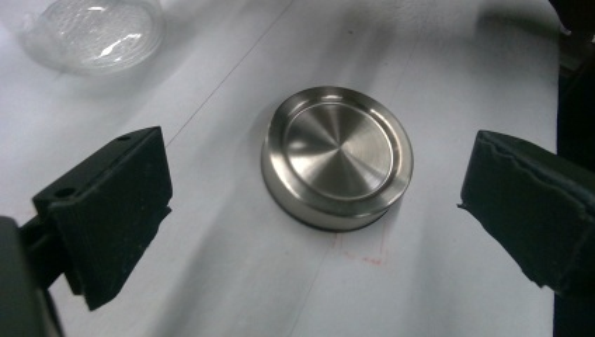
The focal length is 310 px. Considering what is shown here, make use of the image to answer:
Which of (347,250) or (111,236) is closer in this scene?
(111,236)

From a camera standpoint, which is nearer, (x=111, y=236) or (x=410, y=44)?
(x=111, y=236)

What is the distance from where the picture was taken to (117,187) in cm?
6.4

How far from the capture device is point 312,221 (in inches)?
5.44

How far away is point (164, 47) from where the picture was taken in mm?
178

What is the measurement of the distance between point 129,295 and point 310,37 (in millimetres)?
177

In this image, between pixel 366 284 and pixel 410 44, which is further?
pixel 410 44

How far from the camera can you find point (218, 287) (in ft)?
0.41

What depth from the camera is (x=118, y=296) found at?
0.385 feet

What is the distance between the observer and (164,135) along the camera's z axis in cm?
15.2

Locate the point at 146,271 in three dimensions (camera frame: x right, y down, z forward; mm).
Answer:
(-61, 42, 123)

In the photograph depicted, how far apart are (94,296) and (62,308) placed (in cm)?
6.9

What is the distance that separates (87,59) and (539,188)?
8.05 inches

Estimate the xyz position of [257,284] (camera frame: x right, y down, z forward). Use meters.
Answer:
(-0.017, 0.049, 0.128)

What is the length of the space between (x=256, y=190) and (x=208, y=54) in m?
0.09

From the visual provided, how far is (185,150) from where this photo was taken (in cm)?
15.0

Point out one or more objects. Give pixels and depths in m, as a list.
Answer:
- jar (90, 31): 0.174 m
- lid (337, 157): 0.144 m

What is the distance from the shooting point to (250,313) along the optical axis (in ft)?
0.40
